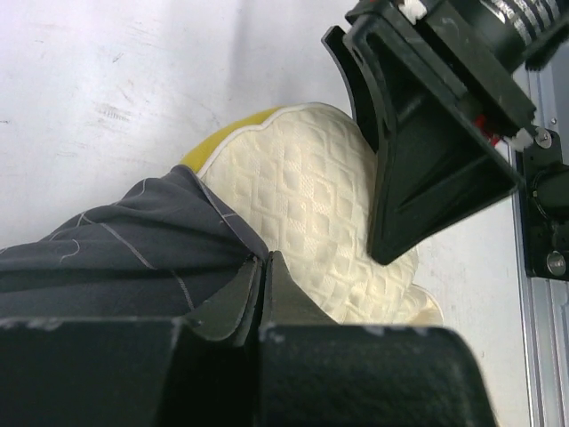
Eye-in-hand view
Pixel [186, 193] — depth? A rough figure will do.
17 cm
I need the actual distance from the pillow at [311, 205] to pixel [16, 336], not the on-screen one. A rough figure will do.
15 cm
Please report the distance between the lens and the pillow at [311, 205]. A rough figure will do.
18 cm
